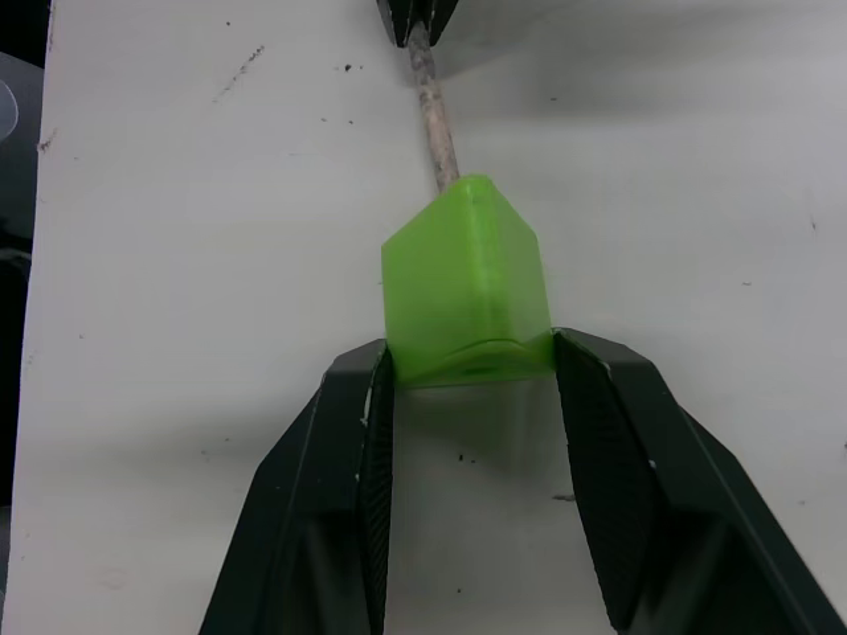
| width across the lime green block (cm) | 2.9 |
